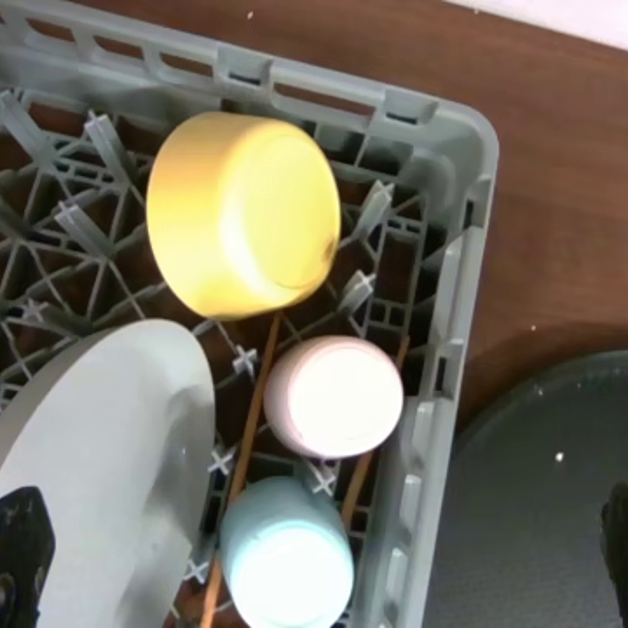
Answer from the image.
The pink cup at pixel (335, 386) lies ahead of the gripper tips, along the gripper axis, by 16 cm.
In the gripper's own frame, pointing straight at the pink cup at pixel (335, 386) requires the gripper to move down.
